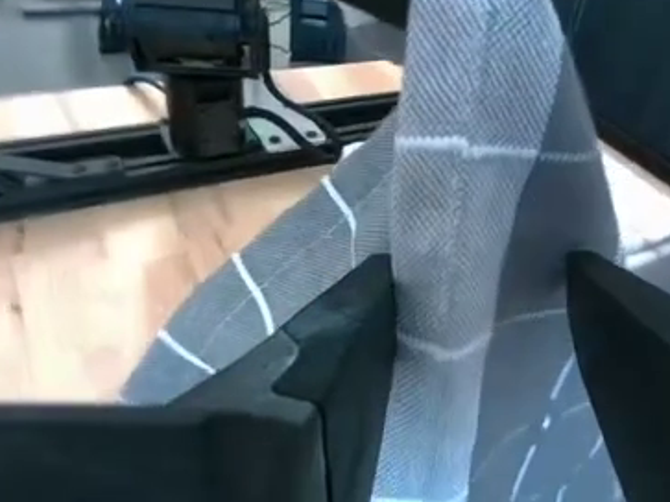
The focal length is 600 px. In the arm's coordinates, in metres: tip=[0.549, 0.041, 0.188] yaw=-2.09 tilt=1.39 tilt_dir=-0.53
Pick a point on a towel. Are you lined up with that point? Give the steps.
Towel: at (464, 224)
Going straight down, the gripper lands at: (483, 290)
Error right in the image ≈ -0.006 m
Error up in the image ≈ -0.007 m (as if seen from straight overhead; perspective puts the point's pixel above the landing spot)
Image right, in the arm's axes = (cos(yaw), sin(yaw)) = (cos(-2.09), sin(-2.09)) = (-0.496, -0.868)
Image up, in the arm's axes = (-sin(yaw), cos(yaw)) = (0.868, -0.496)
Move = error right × image right + error up × image up = -0.006 × (-0.496, -0.868) + (-0.007) × (0.868, -0.496) = (-0.003, 0.009) m
New position = tip + move = (0.549, 0.041) + (-0.003, 0.009) = (0.546, 0.050) m
Length of the move = √((-0.003)² + 0.009²) = 0.009 m
Lined up (within 0.02 m)? 0.009 < 0.02, so yes
